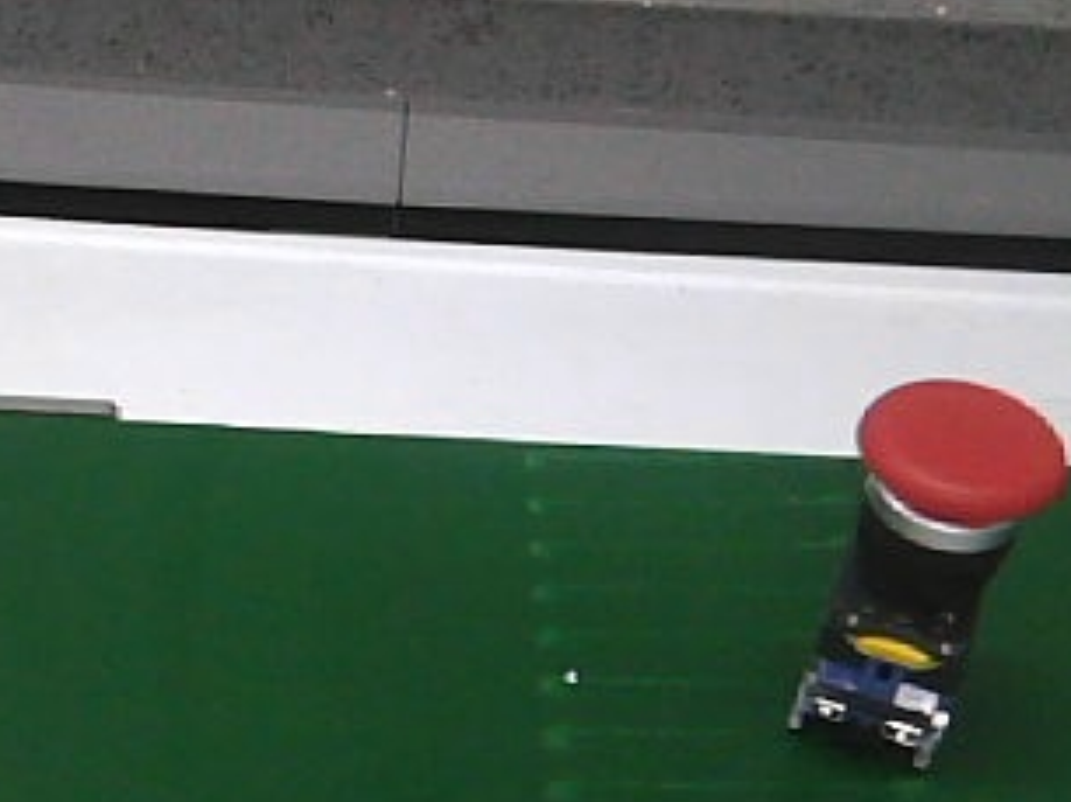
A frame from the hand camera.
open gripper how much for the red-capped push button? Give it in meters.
0.038
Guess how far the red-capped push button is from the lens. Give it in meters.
0.329
